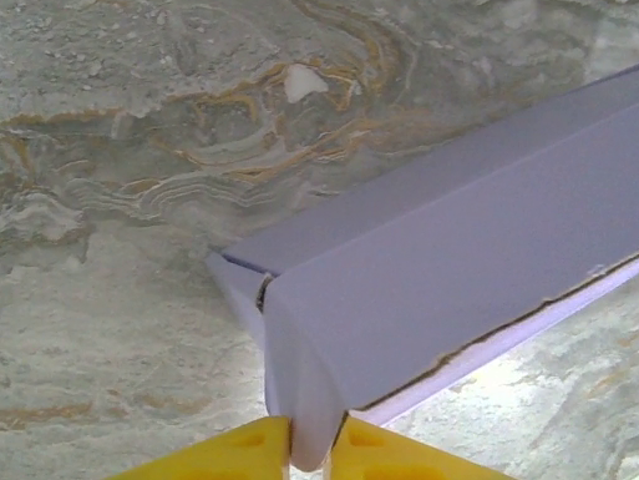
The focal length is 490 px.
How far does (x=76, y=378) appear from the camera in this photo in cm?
21.7

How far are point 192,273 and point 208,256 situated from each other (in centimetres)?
1.1

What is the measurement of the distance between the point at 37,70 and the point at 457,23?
211 millimetres

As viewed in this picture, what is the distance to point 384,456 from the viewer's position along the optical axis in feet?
0.236

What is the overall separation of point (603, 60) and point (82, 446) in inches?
13.83

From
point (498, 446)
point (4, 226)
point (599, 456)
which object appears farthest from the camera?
point (599, 456)

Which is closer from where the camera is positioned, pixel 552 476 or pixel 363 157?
pixel 363 157

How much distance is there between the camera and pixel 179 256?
230 mm

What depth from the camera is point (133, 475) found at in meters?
0.064

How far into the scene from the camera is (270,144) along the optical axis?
0.792 feet

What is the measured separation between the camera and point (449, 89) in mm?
269

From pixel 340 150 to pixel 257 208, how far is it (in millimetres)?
52

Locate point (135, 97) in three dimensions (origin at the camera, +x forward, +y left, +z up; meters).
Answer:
(0.223, 0.085, 0.065)

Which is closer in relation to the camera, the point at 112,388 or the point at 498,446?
the point at 112,388

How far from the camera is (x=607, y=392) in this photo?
301mm

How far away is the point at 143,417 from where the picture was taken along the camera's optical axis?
225 millimetres

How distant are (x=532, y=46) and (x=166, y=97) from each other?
0.204m

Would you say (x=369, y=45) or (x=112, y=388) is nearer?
(x=112, y=388)

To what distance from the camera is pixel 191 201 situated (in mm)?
231

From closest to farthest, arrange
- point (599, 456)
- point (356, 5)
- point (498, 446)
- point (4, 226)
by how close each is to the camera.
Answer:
1. point (4, 226)
2. point (356, 5)
3. point (498, 446)
4. point (599, 456)

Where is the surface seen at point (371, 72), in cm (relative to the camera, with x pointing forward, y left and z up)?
(25.6, -2.7, 8.6)

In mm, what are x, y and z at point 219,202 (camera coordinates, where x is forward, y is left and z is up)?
(235, 48, 18)

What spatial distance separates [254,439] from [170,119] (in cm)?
18.4
